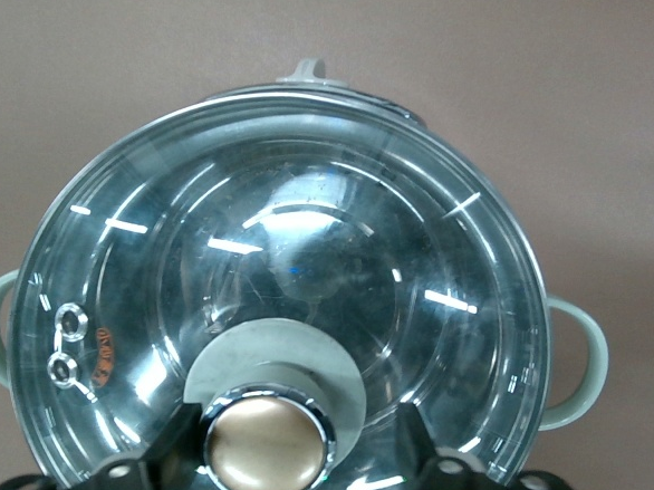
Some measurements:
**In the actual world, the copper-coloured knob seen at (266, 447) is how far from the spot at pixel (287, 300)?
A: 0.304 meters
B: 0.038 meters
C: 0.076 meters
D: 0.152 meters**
C

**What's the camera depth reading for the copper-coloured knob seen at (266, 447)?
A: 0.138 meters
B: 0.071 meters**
A

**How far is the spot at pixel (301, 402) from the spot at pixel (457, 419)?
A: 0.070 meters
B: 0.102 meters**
B

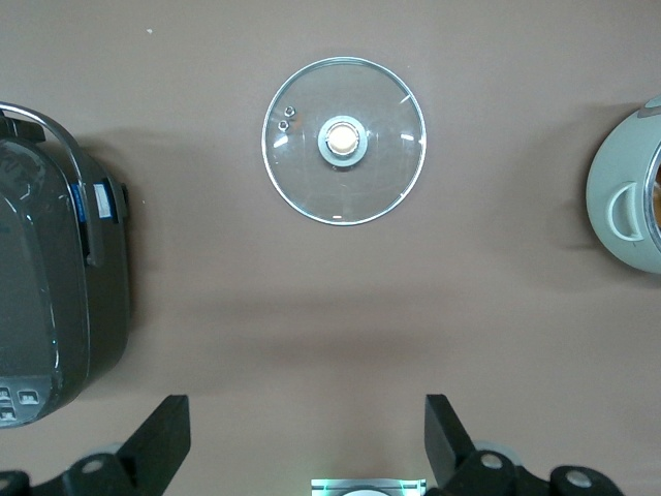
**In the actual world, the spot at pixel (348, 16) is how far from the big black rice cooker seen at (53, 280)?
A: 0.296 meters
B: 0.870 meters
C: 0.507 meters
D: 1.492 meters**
C

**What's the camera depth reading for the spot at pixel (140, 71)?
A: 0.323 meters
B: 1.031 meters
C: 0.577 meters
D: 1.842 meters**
C

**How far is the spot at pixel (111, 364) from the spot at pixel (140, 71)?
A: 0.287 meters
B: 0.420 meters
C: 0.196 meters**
B

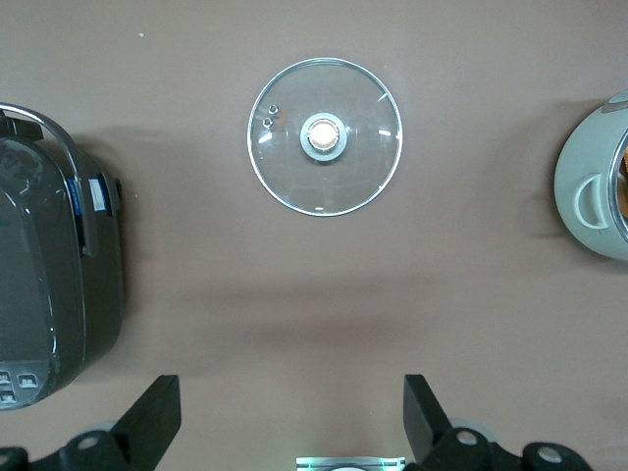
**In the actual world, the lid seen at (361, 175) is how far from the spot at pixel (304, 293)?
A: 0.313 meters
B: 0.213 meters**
B

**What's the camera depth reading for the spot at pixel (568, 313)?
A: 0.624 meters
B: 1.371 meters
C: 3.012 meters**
A

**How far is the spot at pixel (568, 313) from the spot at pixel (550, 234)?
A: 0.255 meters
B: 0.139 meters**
B

